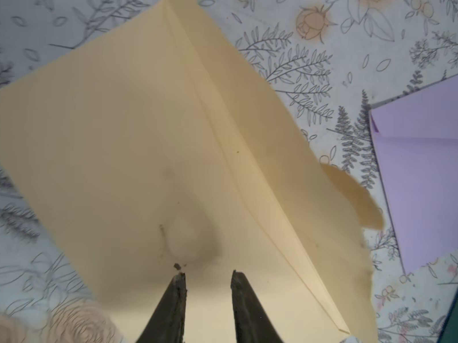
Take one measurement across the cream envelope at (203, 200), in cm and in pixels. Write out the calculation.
Physical span ≈ 14.5 cm
Opposite edges: (86, 284), (300, 132)
Span in pixels = sqrt((300 - 86)^2 + (284 - 132)^2) = 262 px
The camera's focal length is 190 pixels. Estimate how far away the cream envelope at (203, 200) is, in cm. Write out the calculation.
Distance = focal length * physical span / span in pixels = 190 * 14.5 / 262 = 10.5 cm
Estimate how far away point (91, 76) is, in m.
0.10
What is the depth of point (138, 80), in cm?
10.2
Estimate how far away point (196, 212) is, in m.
0.11
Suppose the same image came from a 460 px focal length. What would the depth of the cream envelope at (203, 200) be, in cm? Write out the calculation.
Distance = focal length * physical span / span in pixels = 460 * 14.5 / 262 = 25.5 cm
